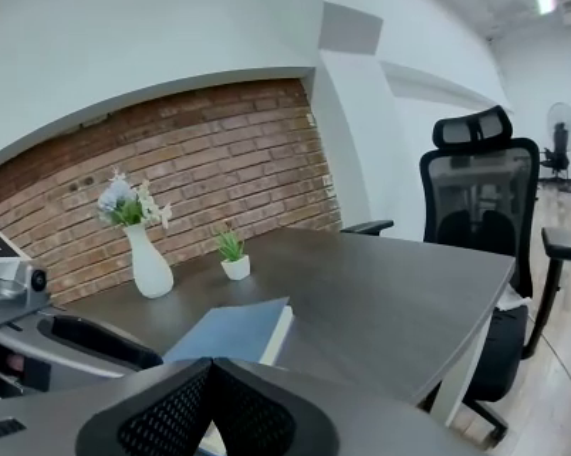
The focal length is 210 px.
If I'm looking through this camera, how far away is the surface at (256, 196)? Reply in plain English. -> The range from the camera to the surface at (256, 196) is 36.3 inches.
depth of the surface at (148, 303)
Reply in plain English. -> The camera is separated from the surface at (148, 303) by 17.1 inches.
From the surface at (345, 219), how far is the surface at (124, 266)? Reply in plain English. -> The direct distance between the surface at (345, 219) and the surface at (124, 266) works out to 41.0 inches.
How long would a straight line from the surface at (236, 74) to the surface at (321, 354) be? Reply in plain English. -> The 3D distance between the surface at (236, 74) and the surface at (321, 354) comes to 37.7 inches.
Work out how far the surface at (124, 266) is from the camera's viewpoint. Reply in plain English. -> The surface at (124, 266) sits 25.8 inches from the camera.
